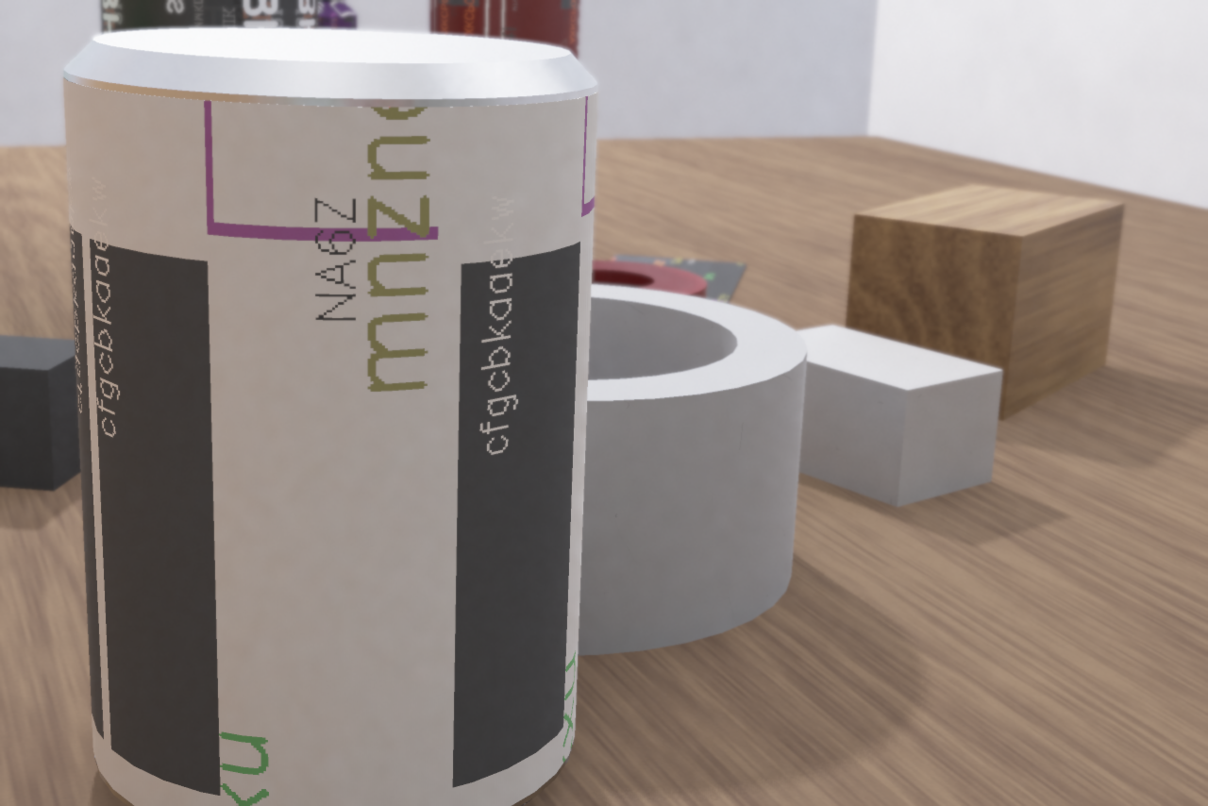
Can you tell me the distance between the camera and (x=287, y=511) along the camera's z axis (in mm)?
218

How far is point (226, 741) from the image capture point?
228 mm

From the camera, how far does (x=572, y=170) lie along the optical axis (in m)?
0.229

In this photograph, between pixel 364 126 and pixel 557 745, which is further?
pixel 557 745

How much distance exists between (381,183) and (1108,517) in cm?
24.2

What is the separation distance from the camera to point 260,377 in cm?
21.4

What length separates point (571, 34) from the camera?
588 mm

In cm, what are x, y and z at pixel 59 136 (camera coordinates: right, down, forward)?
(-87.2, -42.7, 271.7)

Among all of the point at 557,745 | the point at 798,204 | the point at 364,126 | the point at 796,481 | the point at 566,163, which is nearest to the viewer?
the point at 364,126

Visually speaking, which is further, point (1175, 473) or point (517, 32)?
point (517, 32)

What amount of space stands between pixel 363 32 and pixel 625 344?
0.130m

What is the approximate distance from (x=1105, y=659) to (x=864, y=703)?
0.054 meters

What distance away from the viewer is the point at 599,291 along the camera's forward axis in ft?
1.269

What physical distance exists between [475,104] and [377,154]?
14 mm

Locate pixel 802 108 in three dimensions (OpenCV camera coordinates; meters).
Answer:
(0.408, -0.605, 3.479)

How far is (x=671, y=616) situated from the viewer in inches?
12.29

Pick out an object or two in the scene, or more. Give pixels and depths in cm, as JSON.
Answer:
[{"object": "block", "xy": [896, 417], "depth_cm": 39.3}]

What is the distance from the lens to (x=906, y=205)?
0.506 metres
